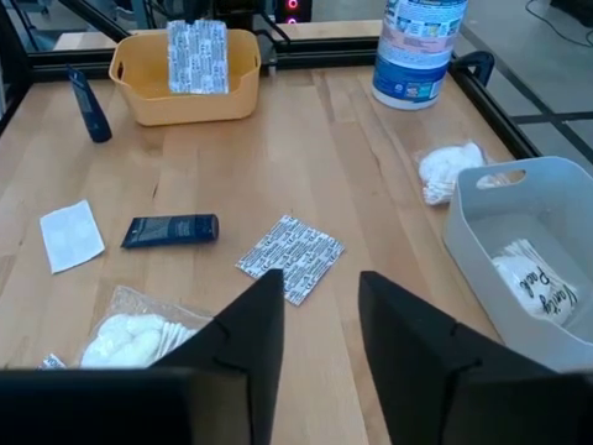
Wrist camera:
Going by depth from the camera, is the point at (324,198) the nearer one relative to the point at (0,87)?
Yes
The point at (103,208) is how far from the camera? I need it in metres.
About 0.470 m
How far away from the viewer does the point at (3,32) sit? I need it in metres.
About 0.588 m
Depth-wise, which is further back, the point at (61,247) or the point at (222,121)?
The point at (222,121)
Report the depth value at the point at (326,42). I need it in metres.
About 0.724 m
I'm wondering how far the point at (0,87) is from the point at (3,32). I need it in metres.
About 0.082 m
